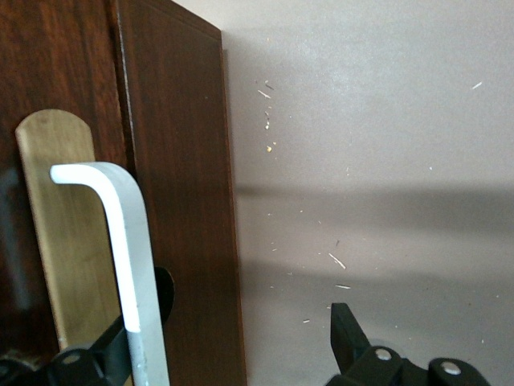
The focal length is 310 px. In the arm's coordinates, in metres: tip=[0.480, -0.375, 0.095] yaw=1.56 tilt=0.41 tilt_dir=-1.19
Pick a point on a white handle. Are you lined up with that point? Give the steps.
White handle: at (109, 180)
Spot straight below the gripper: (293, 243)
Gap right in the image ≈ -0.026 m
Gap up in the image ≈ 0.079 m
Image right, in the arm's axes = (cos(yaw), sin(yaw)) = (cos(1.56), sin(1.56)) = (0.011, 1.000)
Image up, in the arm's axes = (-sin(yaw), cos(yaw)) = (-1.000, 0.011)
Move = gap right × image right + gap up × image up = -0.026 × (0.011, 1.000) + 0.079 × (-1.000, 0.011) = (-0.079, -0.025) m
Goal = tip + move = (0.480, -0.375) + (-0.079, -0.025) = (0.401, -0.400) m
Length of the move = √((-0.079)² + (-0.025)²) = 0.083 m
Lined up (within 0.02 m)? 0.083 ≥ 0.02, so no
